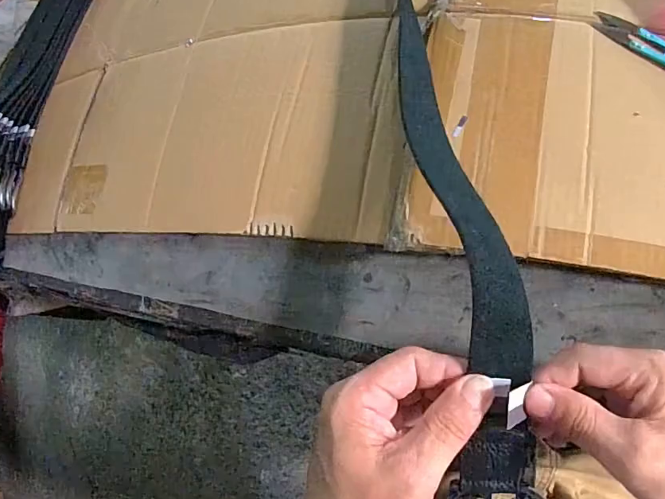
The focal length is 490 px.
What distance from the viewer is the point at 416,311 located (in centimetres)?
33.6

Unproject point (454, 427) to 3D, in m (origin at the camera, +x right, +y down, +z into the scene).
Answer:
(0.055, 0.082, 0.210)

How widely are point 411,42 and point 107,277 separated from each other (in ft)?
1.143

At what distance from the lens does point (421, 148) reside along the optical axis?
0.987ft

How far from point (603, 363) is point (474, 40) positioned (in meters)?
0.265

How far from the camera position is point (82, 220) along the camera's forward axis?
19.01 inches

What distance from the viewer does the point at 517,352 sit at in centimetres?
22.4

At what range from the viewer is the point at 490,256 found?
242 mm

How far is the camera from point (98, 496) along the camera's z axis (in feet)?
4.428

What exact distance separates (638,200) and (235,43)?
383mm

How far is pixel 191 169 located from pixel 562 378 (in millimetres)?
353

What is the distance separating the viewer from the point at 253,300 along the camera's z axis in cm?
38.8

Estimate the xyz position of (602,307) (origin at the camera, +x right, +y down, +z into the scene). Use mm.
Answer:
(179, 34, 290)

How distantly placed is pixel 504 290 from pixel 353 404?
93 millimetres

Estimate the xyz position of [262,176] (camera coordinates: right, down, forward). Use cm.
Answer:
(-5.9, -6.1, 39.9)

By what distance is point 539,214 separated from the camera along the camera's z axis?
0.994ft

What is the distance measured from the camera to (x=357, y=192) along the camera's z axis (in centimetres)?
36.6

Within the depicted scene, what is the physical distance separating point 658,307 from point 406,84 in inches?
9.13
